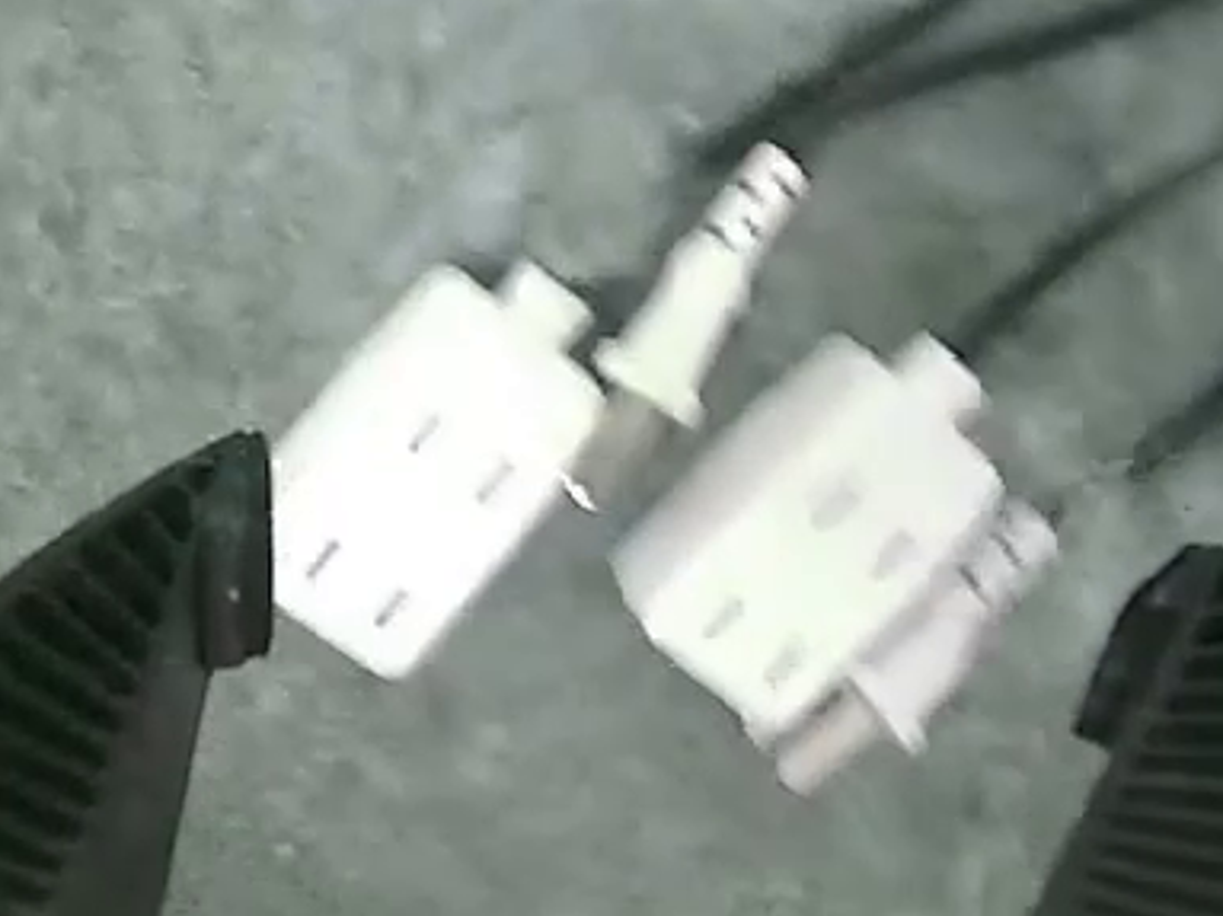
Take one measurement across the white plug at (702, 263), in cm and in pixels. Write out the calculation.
True span: about 3.9 cm
Endpoints: (640, 400), (757, 144)
Span in the image = sqrt((757 - 640)^2 + (400 - 144)^2) = 281 px
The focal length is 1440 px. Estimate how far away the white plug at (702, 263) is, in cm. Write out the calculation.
Distance = focal length * true span / span in the image = 1440 * 3.9 / 281 = 20.0 cm
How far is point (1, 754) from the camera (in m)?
0.092
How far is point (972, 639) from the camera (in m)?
0.206
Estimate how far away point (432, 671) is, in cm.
21.6
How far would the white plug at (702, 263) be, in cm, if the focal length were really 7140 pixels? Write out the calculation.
Distance = focal length * true span / span in the image = 7140 * 3.9 / 281 = 99.1 cm
